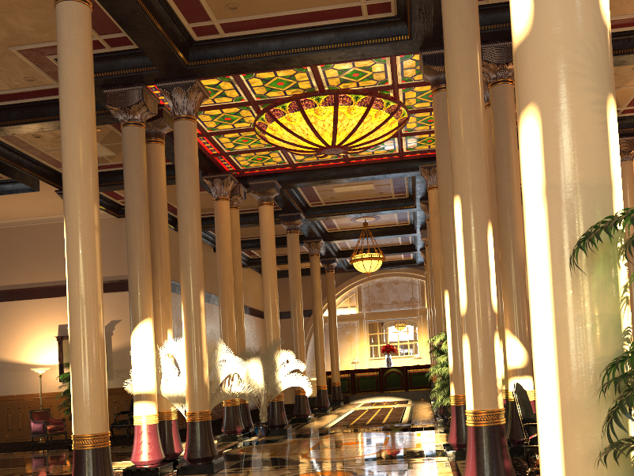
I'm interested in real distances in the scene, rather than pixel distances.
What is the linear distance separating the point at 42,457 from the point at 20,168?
5.97 m

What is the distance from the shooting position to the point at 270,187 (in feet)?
53.4

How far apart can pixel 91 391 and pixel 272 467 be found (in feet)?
13.1

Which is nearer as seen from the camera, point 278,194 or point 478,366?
point 478,366

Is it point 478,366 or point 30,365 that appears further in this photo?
point 30,365

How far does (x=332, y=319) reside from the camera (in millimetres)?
27220

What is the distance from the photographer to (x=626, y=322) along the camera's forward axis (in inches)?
92.4

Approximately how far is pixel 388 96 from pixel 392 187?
6254 millimetres

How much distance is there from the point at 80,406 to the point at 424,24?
6487 millimetres

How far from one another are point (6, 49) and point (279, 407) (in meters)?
8.97

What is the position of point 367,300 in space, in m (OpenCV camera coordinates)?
(2.40, 2.91, 31.81)

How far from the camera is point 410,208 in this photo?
65.9 feet

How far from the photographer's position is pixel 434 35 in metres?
9.97

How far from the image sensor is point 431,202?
15.8 m

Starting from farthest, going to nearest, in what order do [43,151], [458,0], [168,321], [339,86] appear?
[43,151], [339,86], [168,321], [458,0]

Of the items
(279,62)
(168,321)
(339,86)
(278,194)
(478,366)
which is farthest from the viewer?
(278,194)

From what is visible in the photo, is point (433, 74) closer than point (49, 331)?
Yes

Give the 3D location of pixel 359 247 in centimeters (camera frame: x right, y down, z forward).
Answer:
(169, 38, 2723)

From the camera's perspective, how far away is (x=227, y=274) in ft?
50.3

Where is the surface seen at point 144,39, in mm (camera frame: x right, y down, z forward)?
(-2282, -2558, 9618)

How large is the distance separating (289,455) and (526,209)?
9.54m

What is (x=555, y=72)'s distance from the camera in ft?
8.19

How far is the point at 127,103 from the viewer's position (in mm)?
10923
